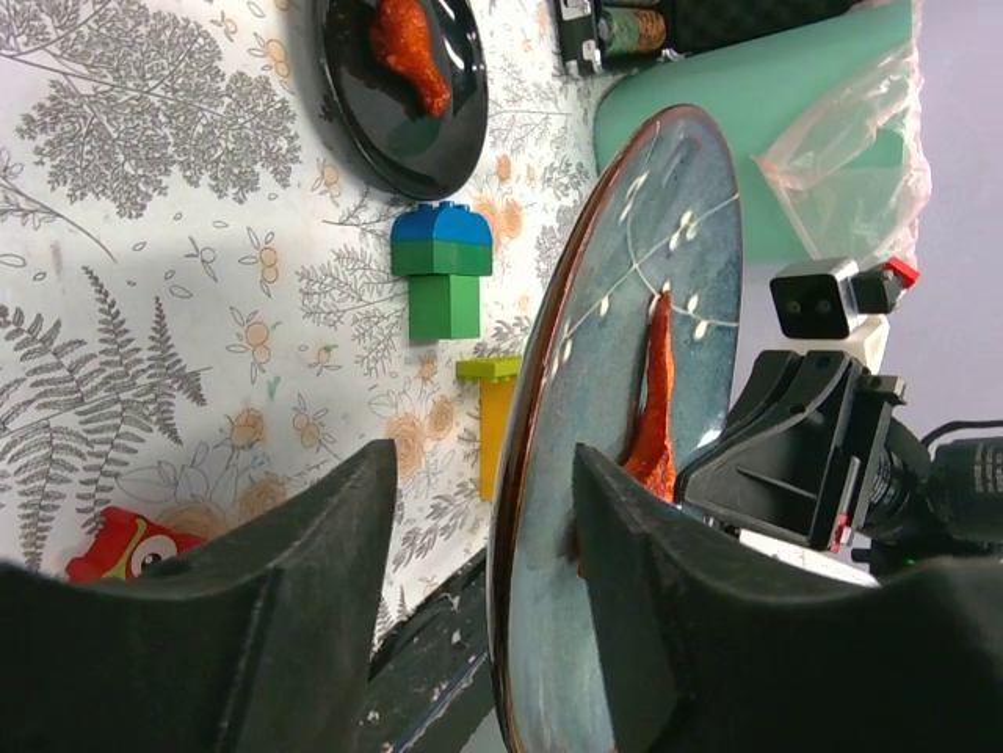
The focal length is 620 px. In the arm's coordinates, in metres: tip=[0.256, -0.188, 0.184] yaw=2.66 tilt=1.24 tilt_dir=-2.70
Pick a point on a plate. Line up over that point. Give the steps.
Plate: at (627, 314)
Going straight down, the gripper lands at: (111, 424)
Offset right in the image ≈ 0.069 m
Offset up in the image ≈ 0.039 m
Image right, in the arm's axes = (cos(yaw), sin(yaw)) = (cos(2.66), sin(2.66)) = (-0.886, 0.463)
Image up, in the arm's axes = (-sin(yaw), cos(yaw)) = (-0.463, -0.886)
Move = offset right · image right + offset up · image up = 0.069 · (-0.886, 0.463) + 0.039 · (-0.463, -0.886) = (-0.079, -0.003) m
Target = tip + move = (0.256, -0.188) + (-0.079, -0.003) = (0.177, -0.191) m
Distance to move = √((-0.079)² + (-0.003)²) = 0.079 m
Lined up before the move (within 0.02 m)? 0.079 ≥ 0.02, so no
